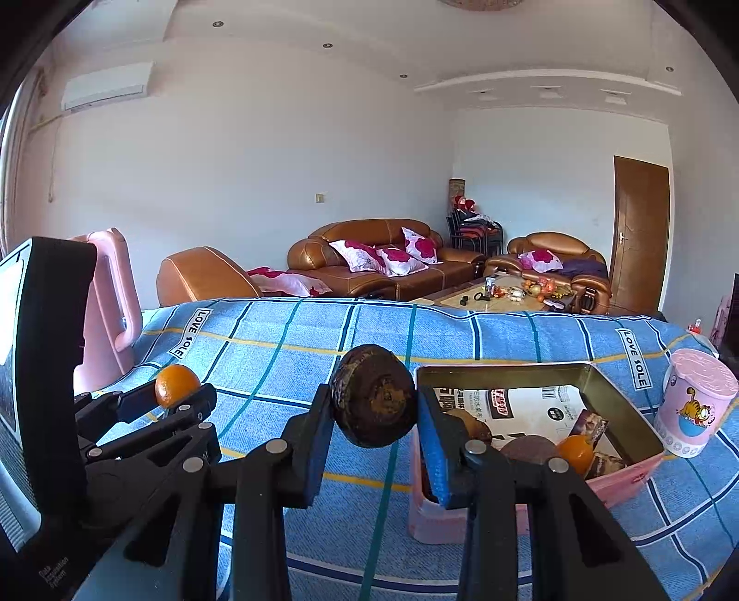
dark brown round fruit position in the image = (373, 401)
